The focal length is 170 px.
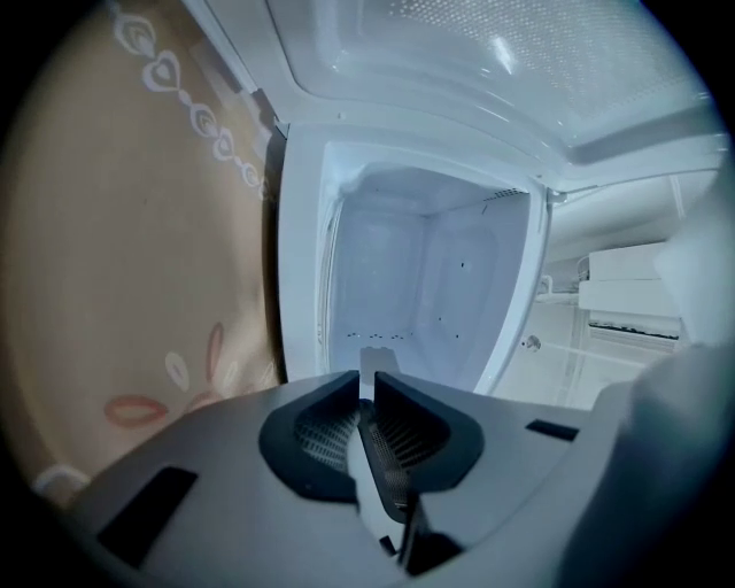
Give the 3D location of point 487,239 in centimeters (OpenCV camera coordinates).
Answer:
(13.7, -5.8, 17.1)

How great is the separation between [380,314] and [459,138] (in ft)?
1.14

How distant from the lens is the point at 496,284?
0.15 m

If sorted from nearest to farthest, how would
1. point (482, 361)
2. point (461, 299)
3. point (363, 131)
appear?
point (363, 131) < point (482, 361) < point (461, 299)

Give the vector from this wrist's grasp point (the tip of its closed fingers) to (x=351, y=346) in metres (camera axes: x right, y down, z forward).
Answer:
(-0.038, 0.059, 0.228)

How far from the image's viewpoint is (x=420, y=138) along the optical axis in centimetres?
8.6

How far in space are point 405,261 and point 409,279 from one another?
4.1cm

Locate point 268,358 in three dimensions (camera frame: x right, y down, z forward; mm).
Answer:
(-89, 62, 138)

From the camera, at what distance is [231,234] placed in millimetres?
84

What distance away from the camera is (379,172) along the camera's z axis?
0.615 ft

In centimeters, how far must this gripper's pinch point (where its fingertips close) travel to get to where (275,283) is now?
11.4

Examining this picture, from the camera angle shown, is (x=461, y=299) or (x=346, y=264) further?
(x=346, y=264)

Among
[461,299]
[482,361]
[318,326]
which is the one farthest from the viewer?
[461,299]

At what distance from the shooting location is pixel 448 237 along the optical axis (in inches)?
10.66

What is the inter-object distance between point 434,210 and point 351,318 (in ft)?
0.91

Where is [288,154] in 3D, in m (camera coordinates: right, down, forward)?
(-0.051, -0.089, 0.091)

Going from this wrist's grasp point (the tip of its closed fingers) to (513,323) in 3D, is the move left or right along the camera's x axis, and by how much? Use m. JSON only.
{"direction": "right", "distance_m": 0.135}

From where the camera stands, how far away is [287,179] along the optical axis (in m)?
0.10

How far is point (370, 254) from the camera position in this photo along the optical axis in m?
0.36

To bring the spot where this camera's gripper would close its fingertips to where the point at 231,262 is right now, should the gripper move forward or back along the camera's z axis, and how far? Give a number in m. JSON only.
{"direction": "back", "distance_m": 0.022}

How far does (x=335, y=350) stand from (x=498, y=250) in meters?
0.30

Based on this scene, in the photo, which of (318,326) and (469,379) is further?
(469,379)

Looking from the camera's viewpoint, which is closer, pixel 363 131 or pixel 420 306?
pixel 363 131

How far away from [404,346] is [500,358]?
0.22 m

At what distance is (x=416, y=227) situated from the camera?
347 millimetres

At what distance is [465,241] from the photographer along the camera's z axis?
223 millimetres

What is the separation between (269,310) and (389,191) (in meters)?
0.24
